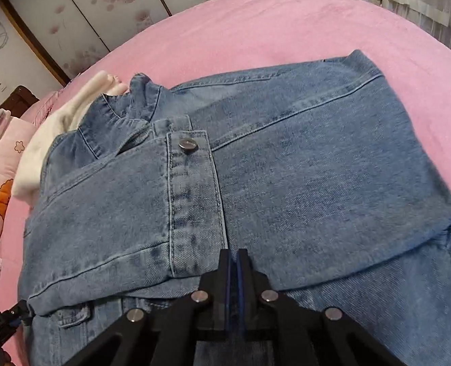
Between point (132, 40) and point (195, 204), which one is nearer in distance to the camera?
point (195, 204)

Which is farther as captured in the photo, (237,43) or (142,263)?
(237,43)

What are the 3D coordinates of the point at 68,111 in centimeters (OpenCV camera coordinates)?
(-28.1, -13.5, 27.8)

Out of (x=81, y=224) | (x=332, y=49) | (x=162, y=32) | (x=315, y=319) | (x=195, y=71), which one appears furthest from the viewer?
(x=162, y=32)

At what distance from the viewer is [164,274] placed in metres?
0.127

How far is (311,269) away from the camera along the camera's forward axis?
10.5cm

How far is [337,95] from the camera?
0.160 m

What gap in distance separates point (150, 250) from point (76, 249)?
0.326ft

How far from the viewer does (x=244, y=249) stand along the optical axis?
11.9cm

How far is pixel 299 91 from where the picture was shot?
18.2 centimetres

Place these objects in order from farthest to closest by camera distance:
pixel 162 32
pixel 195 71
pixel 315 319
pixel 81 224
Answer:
pixel 162 32 → pixel 195 71 → pixel 81 224 → pixel 315 319

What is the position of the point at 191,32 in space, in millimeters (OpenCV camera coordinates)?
(-98, -428, 470)

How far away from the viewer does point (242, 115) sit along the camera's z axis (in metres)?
0.194

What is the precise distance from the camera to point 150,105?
0.258 m

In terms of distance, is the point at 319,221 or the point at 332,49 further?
the point at 332,49

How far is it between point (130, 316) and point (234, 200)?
0.103 metres

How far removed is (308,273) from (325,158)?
0.080m

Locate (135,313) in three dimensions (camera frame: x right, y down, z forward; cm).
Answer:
(-3.6, 5.0, 6.4)

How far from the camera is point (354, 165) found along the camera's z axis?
0.405 ft

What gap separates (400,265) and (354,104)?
0.134 meters

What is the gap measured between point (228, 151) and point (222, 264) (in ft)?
0.326

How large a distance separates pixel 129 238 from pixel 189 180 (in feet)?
0.220

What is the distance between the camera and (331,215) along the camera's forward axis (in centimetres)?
11.6
